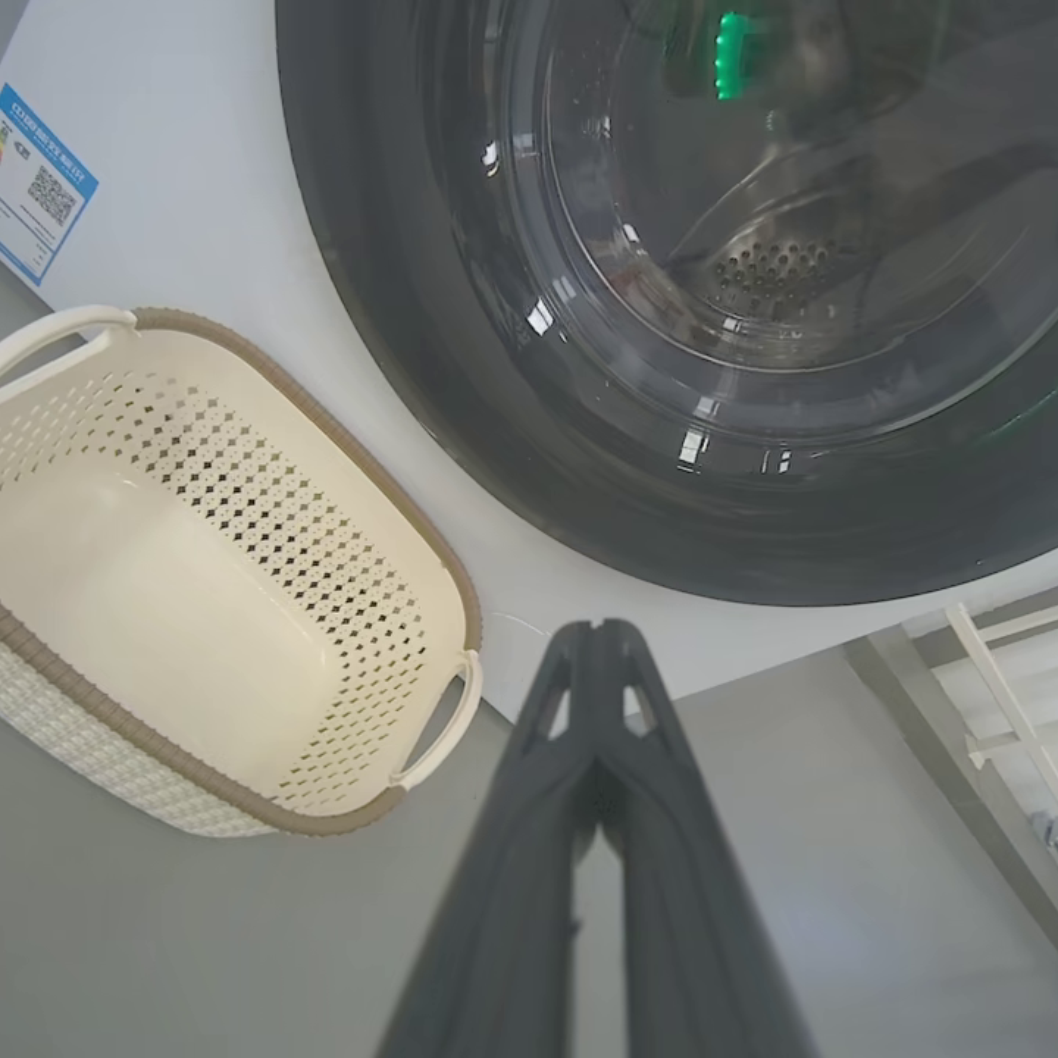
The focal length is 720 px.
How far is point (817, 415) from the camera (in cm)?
41.0
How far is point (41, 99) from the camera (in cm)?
37.8
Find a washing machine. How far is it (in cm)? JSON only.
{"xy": [810, 306], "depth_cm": 39.5}
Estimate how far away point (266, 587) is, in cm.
51.6
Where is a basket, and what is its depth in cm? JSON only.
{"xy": [182, 585], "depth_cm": 48.1}
